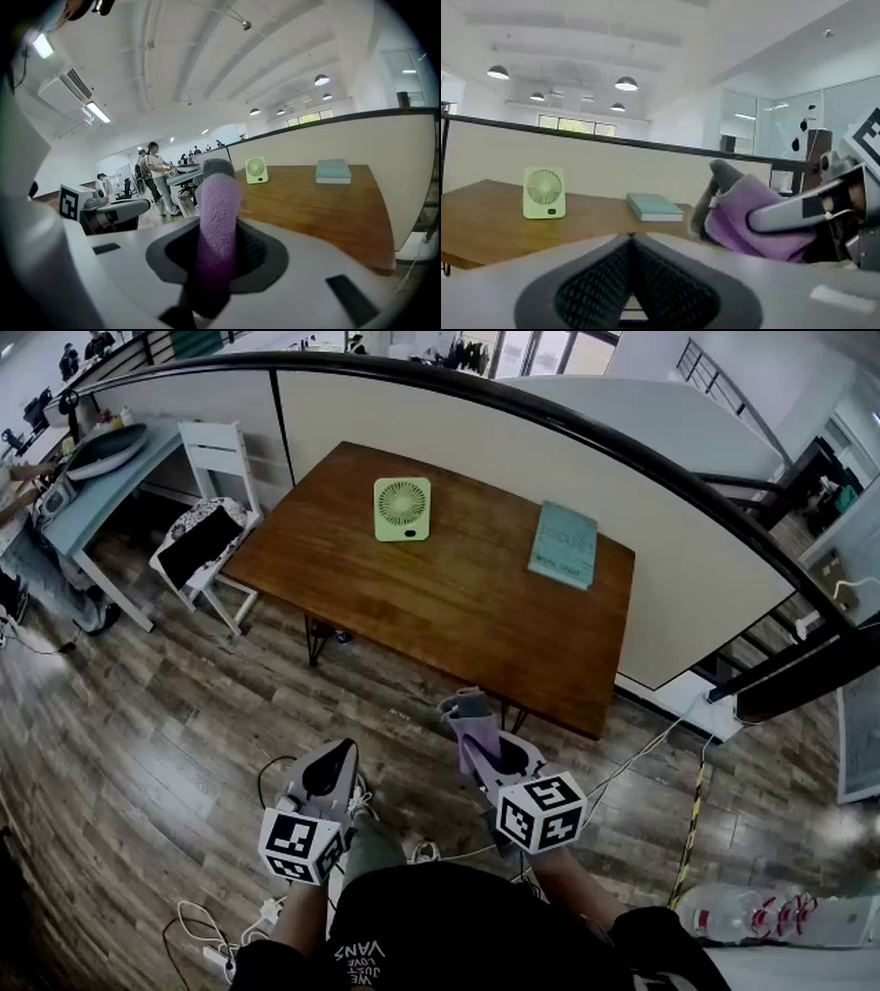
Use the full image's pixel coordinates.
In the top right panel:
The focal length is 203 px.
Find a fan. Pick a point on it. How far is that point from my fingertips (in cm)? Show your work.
Where the fingertips would meet: at (648, 230), depth: about 11.0 cm
Fan: at (544, 194), depth: about 59.8 cm
Forward = object depth - fingertip depth = 59.8 - 11.0 = 48.8 cm
Right of the fingertips: about -28.9 cm
Down from the fingertips: about 12.9 cm
Total distance = sqrt(forward^2 + right^2 + down^2) = sqrt(48.8^2 + (-28.9)^2 + 12.9^2) = 58.2 cm
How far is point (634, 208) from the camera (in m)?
0.781
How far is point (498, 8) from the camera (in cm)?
345.8
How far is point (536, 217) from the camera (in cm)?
56.1
